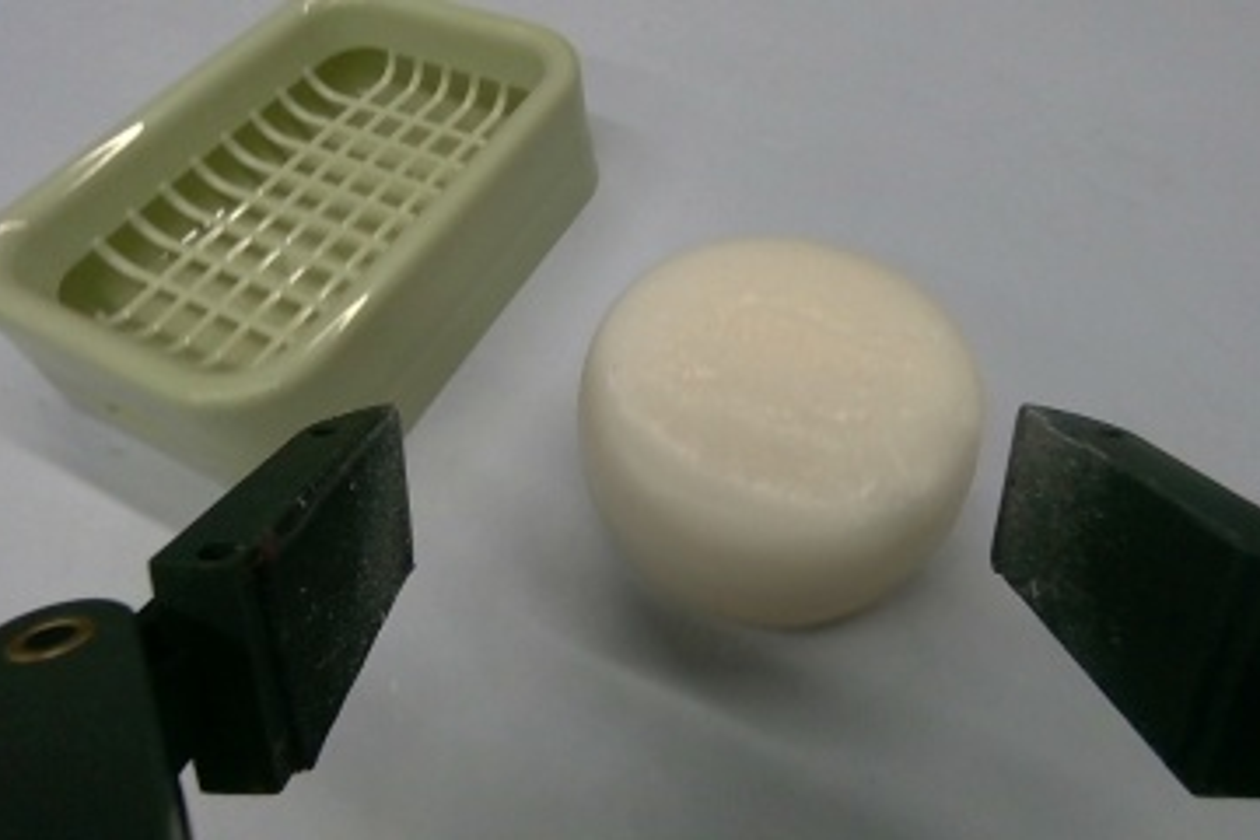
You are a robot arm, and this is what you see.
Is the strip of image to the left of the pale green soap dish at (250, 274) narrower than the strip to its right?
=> yes
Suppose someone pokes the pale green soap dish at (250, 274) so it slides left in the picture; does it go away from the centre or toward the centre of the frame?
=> away from the centre
